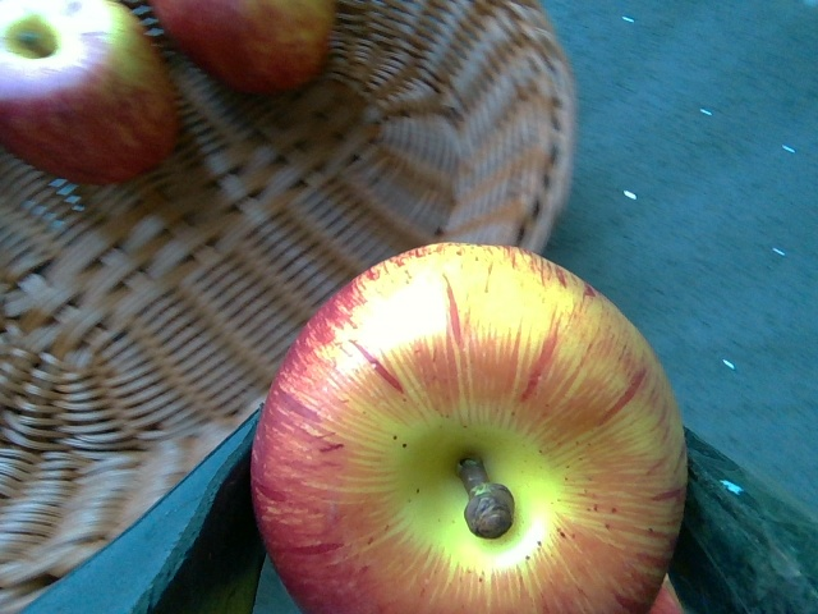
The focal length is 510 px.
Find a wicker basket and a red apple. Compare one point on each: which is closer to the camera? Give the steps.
Wicker basket: at (157, 293), depth ≈ 22.2 cm
Red apple: at (478, 358), depth ≈ 6.6 cm
Depths: 6.6 < 22.2
Closer to the camera: red apple
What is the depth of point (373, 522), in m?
0.065
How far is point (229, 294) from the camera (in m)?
0.228
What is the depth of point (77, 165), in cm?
19.3
